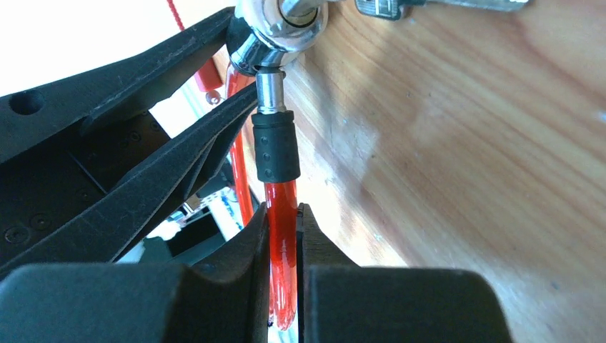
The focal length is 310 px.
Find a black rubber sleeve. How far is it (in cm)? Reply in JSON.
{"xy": [276, 150], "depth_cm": 11.1}
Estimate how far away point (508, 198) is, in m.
0.069
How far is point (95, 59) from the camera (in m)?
0.586
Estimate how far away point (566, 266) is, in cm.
6.4
